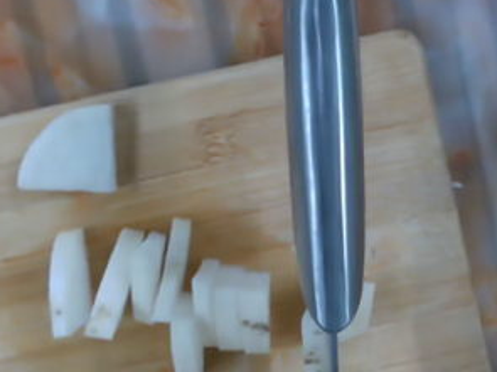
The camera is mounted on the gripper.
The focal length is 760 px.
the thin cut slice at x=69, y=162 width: 0.034 m
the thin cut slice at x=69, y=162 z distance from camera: 0.313 m
